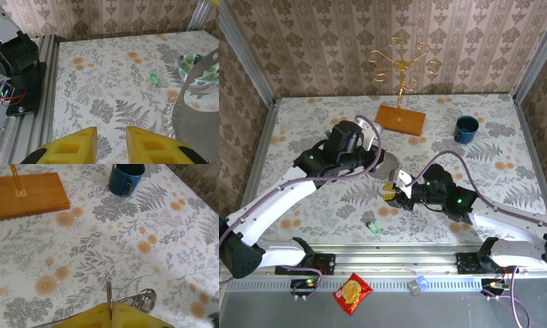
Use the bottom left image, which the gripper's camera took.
nearer item, the spot at pixel (40, 302) vs the spot at pixel (16, 166): the spot at pixel (40, 302)
nearer item, the spot at pixel (85, 321) vs the spot at pixel (179, 250): the spot at pixel (85, 321)
nearer item, the spot at pixel (216, 195) vs the spot at pixel (111, 279): the spot at pixel (111, 279)
measured depth of the spot at pixel (192, 202): 579 millimetres
the spot at pixel (179, 250) → the spot at pixel (85, 321) length: 443 millimetres
3D distance between the spot at pixel (111, 279) and the spot at pixel (192, 202): 428 millimetres
